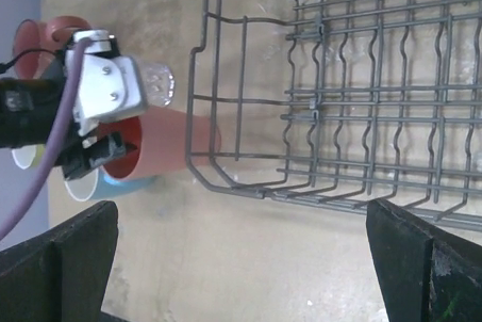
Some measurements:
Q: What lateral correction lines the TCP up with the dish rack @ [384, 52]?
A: right by 13 centimeters
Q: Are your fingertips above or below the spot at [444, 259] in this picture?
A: above
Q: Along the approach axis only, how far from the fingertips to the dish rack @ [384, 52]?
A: around 24 centimeters
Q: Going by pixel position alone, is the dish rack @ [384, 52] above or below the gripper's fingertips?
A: above
